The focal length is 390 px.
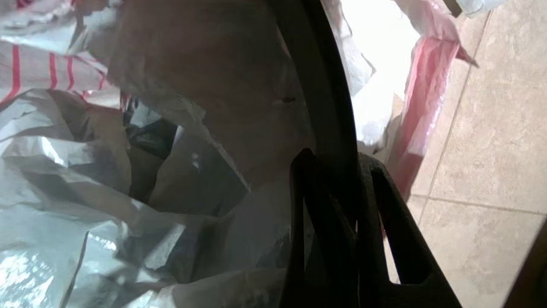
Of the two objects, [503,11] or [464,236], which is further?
[464,236]

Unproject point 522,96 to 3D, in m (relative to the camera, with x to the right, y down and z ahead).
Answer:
(0.275, -0.064, 0.405)

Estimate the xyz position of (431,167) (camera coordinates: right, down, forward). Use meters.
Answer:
(0.181, 0.015, 0.428)

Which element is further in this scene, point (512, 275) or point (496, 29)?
point (512, 275)

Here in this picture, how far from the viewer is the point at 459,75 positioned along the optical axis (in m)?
0.40

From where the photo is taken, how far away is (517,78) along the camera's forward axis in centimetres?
39.8

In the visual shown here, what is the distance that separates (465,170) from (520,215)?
0.11 meters

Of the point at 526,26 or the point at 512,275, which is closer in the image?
the point at 526,26

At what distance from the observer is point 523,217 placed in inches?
18.03

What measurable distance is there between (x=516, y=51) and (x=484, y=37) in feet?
0.14

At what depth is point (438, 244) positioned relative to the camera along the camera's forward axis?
46.3cm

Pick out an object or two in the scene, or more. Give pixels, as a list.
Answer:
- thin grey hoop (319, 83)

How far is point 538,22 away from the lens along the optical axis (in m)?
0.38

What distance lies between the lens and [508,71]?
15.55 inches

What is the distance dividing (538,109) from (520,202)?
117 mm

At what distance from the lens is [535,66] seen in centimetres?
39.4

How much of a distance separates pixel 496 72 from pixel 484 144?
80mm

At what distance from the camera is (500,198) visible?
0.45m
